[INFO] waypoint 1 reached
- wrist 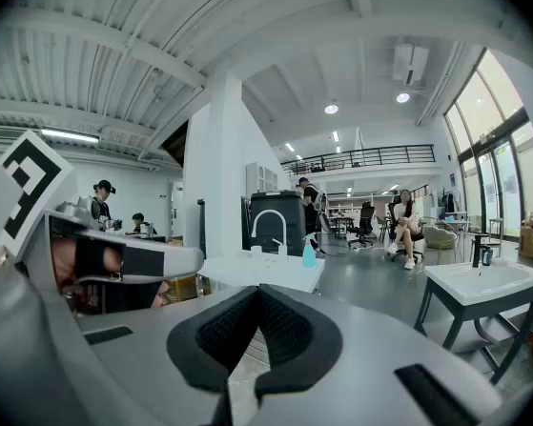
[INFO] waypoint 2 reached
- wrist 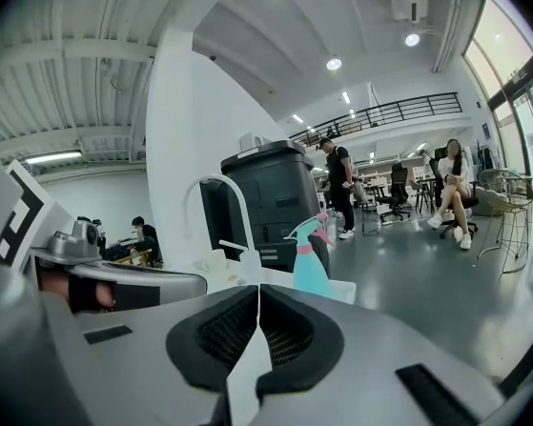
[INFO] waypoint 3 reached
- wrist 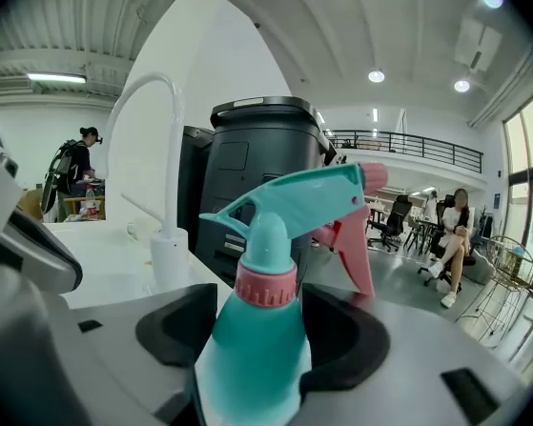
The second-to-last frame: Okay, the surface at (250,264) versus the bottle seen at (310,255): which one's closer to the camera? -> the bottle seen at (310,255)
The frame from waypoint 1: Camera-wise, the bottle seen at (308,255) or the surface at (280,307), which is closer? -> the surface at (280,307)
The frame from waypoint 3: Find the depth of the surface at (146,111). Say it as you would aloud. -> thirty-seven centimetres
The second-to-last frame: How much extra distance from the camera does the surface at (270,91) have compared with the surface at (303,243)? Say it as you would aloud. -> four hundred thirteen centimetres
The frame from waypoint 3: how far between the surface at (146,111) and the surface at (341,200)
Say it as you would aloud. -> sixty-eight centimetres
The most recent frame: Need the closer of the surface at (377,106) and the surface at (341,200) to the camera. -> the surface at (341,200)
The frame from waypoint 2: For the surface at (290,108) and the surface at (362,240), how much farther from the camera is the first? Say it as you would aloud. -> two hundred ninety-four centimetres
